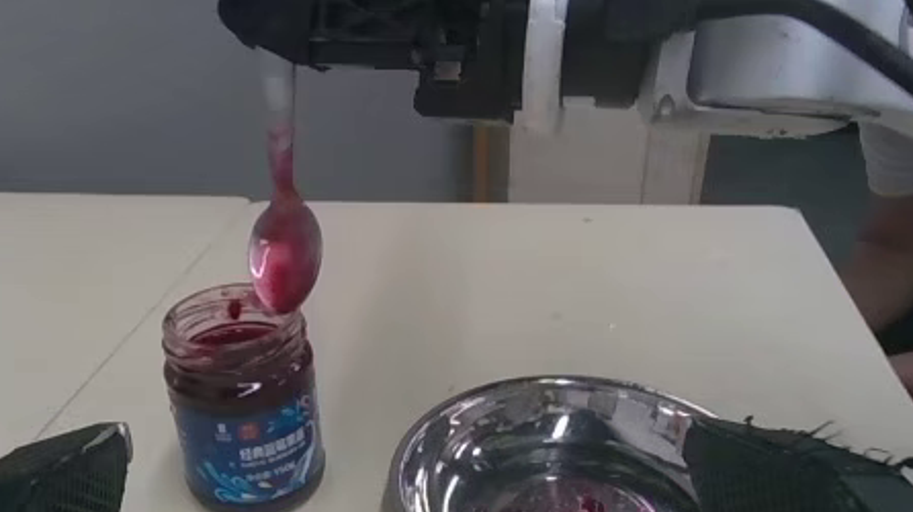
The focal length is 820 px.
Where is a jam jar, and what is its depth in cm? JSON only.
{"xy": [240, 361], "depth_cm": 28.1}
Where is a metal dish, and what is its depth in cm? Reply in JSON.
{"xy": [543, 490], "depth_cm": 31.3}
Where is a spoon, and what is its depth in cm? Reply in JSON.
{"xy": [285, 250], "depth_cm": 25.4}
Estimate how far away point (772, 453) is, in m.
0.08
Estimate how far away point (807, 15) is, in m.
0.19
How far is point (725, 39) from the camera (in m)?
0.21
